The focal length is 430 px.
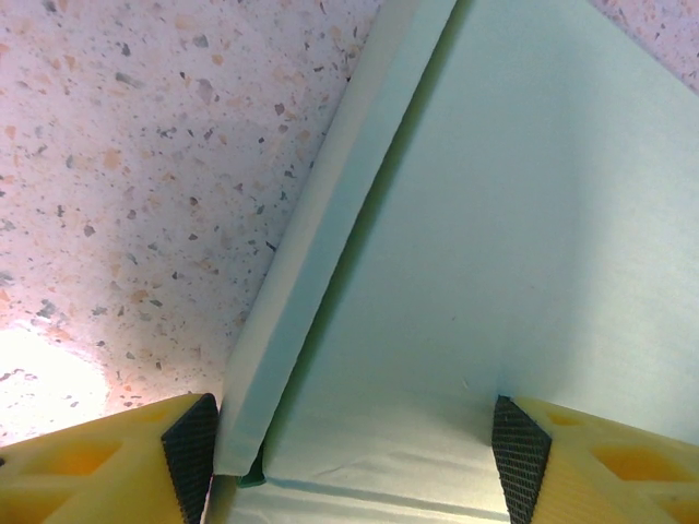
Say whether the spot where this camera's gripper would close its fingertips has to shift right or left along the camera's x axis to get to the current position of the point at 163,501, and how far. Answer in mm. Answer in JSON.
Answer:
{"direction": "left", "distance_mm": 32}

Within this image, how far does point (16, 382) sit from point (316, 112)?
0.09 metres

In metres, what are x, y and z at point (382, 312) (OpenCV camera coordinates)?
(0.006, 0.009, 0.077)

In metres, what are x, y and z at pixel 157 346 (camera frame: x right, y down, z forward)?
(-0.047, 0.021, 0.105)

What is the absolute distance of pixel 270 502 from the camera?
0.08 metres

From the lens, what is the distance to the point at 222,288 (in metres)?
0.11

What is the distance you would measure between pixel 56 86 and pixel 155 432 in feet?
0.24

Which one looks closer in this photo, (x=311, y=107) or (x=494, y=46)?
(x=494, y=46)

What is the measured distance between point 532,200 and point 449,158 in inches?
0.88

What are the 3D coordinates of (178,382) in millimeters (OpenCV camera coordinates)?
(-44, 31, 108)

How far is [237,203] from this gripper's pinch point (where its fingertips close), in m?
0.06

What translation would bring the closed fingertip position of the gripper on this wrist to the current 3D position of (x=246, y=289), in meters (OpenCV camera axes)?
(-0.028, -0.027, 0.015)

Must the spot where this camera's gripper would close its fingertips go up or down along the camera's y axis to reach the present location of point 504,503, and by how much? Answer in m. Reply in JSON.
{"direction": "down", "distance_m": 0.023}

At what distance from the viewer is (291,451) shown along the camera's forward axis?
7.6 cm

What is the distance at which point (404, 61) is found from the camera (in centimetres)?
6.9

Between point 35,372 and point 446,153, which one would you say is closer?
point 446,153

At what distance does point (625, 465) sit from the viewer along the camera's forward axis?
0.07 meters

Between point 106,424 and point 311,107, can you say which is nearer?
point 106,424

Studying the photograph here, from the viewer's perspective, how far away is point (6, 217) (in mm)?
89

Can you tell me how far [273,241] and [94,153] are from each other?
4.4 centimetres

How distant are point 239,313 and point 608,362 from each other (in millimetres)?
92

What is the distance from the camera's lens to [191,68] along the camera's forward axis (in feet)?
0.31

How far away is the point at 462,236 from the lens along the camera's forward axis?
8.0 cm

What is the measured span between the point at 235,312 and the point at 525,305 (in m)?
0.07

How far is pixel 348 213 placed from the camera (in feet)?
0.23
